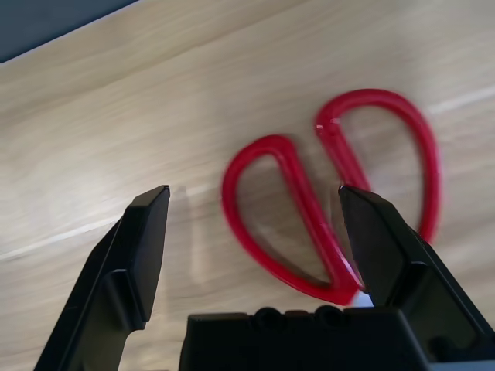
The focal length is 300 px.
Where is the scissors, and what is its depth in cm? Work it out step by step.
Location: (339, 293)
Endpoints: (244, 148), (316, 298)
Apparent size = sqrt((316 - 244)**2 + (298 - 148)**2) = 166 px
Physical size ~ 7.9 cm
Distance = focal length * physical size / apparent size = 300 * 7.9 / 166 = 14.3 cm
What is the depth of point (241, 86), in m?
0.15
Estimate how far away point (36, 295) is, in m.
0.17
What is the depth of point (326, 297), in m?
0.14
